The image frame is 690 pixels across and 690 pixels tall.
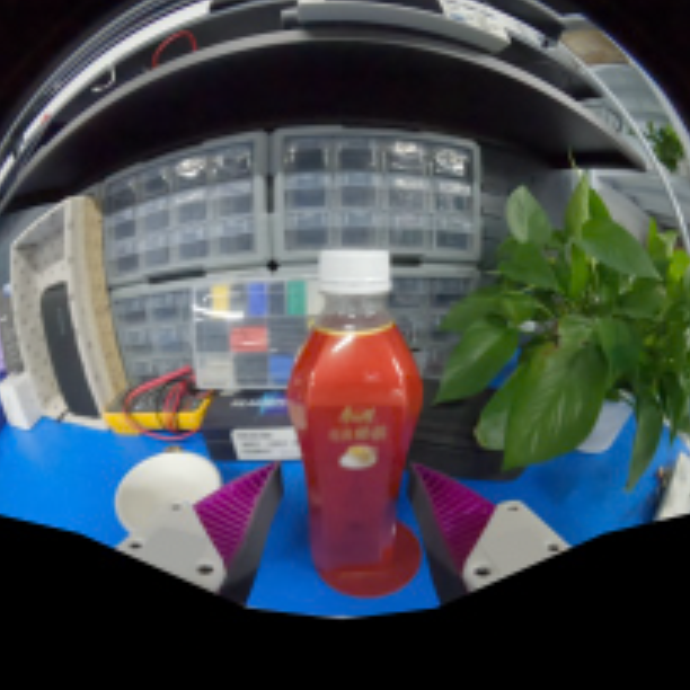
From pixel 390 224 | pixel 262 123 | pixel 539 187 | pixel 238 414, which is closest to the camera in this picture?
pixel 238 414

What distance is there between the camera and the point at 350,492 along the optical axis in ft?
0.439

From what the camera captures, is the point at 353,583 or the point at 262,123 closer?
the point at 353,583

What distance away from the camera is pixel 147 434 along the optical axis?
315mm

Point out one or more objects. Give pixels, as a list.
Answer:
- leafy green plant [590, 312]

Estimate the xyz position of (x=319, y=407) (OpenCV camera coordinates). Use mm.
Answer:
(-10, 24, 114)

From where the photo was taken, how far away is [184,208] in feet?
1.048

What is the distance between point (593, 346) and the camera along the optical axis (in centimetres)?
15.2

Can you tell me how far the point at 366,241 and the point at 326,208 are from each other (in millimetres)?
67

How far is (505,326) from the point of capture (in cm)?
24.3

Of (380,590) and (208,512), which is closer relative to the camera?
(208,512)

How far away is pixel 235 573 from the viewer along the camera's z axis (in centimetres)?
6.2

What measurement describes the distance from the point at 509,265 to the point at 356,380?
0.173 metres

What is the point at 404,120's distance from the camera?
393 mm

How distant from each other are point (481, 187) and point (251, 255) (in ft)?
1.452

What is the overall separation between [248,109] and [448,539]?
20.51 inches

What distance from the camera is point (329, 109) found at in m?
0.360

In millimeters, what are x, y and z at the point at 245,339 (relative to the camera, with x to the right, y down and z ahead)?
(-117, -6, 334)
